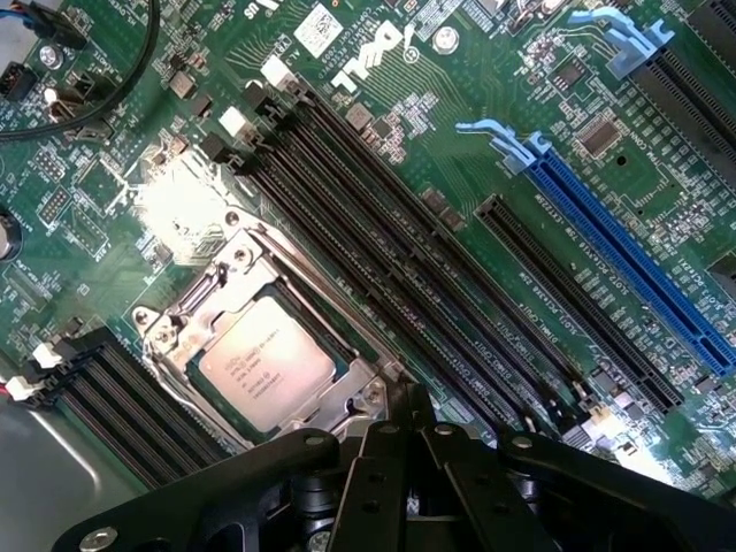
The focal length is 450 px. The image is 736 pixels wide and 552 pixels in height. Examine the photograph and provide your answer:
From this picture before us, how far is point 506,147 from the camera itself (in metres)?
0.132

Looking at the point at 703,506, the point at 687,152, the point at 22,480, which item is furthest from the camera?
the point at 22,480

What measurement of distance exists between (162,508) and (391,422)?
2.35 inches

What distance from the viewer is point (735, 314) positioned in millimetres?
144

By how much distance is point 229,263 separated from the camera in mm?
162

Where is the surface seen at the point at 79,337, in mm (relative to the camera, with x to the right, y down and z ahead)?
(-108, 21, 169)

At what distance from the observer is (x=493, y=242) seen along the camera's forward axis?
15.2cm

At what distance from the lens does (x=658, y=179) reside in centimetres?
14.0

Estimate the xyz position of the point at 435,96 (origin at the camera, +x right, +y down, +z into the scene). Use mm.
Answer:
(22, -60, 146)

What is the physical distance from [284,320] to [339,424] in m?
0.044

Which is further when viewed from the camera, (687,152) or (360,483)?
(687,152)

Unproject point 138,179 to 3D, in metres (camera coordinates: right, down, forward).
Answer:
(-0.085, -0.038, 0.168)

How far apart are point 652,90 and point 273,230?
0.418 ft

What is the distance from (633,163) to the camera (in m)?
0.140

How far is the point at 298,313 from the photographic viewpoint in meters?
0.163

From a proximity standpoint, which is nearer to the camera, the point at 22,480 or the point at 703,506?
the point at 703,506

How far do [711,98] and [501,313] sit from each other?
0.084 metres

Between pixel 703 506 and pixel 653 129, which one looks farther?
pixel 653 129

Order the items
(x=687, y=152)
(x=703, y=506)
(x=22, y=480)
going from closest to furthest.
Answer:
(x=703, y=506) < (x=687, y=152) < (x=22, y=480)

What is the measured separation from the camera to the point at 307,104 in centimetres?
14.7

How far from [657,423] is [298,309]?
0.430ft

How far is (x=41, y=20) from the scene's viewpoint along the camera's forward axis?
147 mm

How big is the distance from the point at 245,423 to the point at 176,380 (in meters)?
0.032
